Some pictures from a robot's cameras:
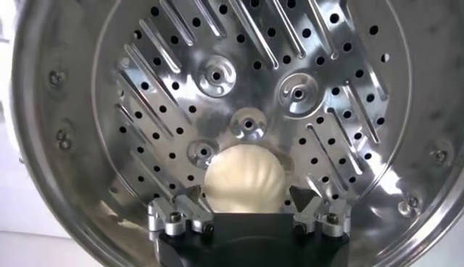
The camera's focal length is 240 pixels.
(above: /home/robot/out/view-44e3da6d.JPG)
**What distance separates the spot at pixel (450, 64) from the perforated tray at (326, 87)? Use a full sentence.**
The distance from the spot at pixel (450, 64) to the perforated tray at (326, 87) is 8.1cm.

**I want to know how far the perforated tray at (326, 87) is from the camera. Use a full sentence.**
In camera coordinates, the perforated tray at (326, 87) has a depth of 20.2cm.

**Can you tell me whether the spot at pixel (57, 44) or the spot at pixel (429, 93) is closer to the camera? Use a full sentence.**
The nearer to the camera, of the spot at pixel (57, 44) and the spot at pixel (429, 93), is the spot at pixel (57, 44).

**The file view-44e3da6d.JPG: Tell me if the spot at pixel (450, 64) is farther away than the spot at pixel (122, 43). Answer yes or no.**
No

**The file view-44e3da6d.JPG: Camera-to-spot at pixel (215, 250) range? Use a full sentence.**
Relative to the camera, the spot at pixel (215, 250) sits at a depth of 13.0cm.

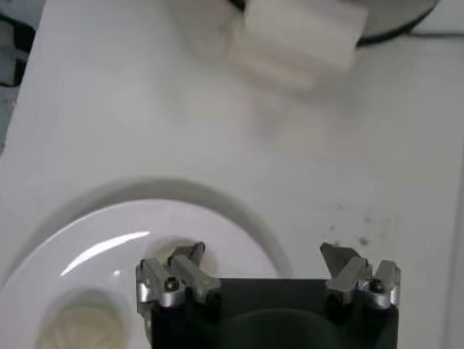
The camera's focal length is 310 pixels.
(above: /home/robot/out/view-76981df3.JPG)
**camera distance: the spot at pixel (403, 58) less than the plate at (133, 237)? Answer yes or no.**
No

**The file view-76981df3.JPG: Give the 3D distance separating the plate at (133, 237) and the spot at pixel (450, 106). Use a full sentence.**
A straight line from the plate at (133, 237) to the spot at pixel (450, 106) would be 48.1cm long.

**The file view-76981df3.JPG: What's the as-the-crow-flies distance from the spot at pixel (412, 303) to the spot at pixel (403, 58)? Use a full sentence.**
As the crow flies, the spot at pixel (412, 303) to the spot at pixel (403, 58) is 35.1cm.

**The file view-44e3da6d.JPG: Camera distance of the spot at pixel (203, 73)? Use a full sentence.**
Seen from the camera, the spot at pixel (203, 73) lies at a depth of 20.1cm.

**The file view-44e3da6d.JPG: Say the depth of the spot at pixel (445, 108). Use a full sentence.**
The estimated depth of the spot at pixel (445, 108) from the camera is 17.3cm.

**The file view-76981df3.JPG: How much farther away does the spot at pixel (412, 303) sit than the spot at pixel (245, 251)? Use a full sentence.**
Seen from the camera, the spot at pixel (412, 303) lies further off than the spot at pixel (245, 251) by about 5.5cm.

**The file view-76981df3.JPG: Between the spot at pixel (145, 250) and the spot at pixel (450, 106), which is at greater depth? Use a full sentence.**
Out of the spot at pixel (145, 250) and the spot at pixel (450, 106), the one further from the camera is the spot at pixel (450, 106).

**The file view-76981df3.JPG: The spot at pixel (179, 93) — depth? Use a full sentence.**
Along the camera's viewing axis, the spot at pixel (179, 93) is 38.4cm out.

